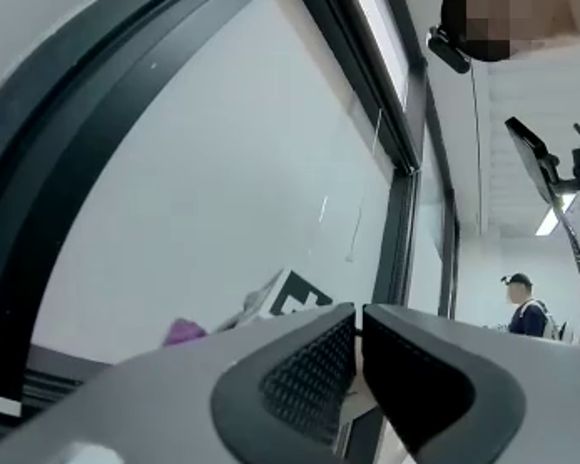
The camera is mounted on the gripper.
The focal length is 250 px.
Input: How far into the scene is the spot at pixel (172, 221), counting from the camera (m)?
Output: About 0.327 metres.
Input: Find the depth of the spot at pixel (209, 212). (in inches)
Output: The camera is 14.5 inches from the spot at pixel (209, 212).
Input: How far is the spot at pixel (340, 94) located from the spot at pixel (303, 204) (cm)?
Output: About 33.4 centimetres apart.
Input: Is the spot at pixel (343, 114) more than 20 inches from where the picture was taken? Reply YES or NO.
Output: YES.
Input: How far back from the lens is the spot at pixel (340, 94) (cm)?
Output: 60.4 centimetres from the camera.
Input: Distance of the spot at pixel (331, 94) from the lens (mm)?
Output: It's 575 millimetres away.
